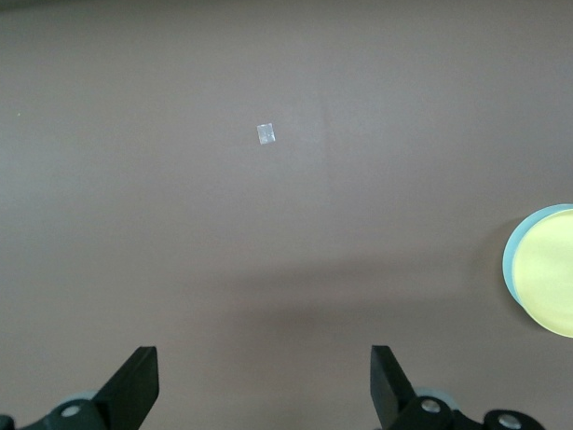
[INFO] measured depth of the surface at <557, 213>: 51.8 cm
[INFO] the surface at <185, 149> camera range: 57.6 cm
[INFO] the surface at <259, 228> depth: 57.8 cm
